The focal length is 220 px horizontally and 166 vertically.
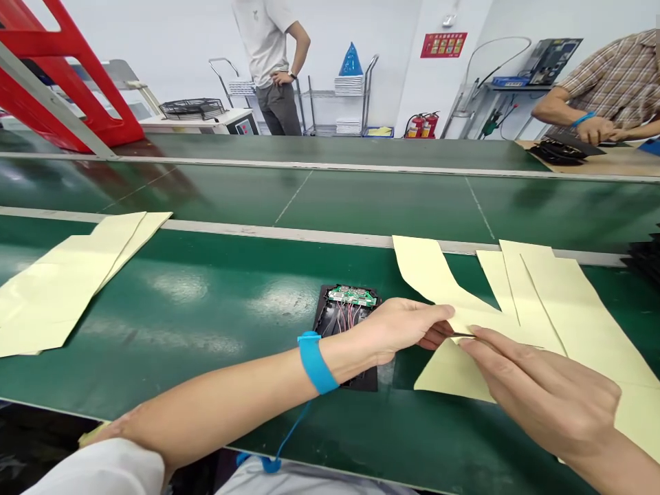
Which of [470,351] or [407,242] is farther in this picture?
[407,242]

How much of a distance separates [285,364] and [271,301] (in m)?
0.195

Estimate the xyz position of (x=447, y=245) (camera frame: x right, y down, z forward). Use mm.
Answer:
(254, -5, 462)

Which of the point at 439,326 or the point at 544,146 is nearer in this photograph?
the point at 439,326

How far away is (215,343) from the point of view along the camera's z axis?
0.343 meters

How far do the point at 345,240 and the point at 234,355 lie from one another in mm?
326

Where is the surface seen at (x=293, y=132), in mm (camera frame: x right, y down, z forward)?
(-315, -1331, 1919)

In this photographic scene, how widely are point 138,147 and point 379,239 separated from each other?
1309mm

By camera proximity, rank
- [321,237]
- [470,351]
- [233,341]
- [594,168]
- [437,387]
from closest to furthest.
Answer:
1. [470,351]
2. [437,387]
3. [233,341]
4. [321,237]
5. [594,168]

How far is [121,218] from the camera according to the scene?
1.935 feet

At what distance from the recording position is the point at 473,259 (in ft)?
1.428

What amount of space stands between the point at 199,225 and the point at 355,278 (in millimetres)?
434

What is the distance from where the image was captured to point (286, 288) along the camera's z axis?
0.405 m

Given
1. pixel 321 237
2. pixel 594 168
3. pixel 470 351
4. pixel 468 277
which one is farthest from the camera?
pixel 594 168

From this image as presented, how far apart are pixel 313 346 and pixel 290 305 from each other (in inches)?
7.23

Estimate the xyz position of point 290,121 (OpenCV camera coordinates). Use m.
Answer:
(-0.325, -1.404, 1.842)

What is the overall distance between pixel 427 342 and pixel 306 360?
0.456ft

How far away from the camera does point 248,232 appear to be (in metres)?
0.535

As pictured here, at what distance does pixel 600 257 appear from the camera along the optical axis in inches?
16.75

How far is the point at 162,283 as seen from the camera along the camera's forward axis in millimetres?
429

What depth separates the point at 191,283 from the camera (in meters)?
0.423

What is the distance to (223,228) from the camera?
54.7 centimetres

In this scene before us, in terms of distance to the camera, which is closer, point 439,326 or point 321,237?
point 439,326
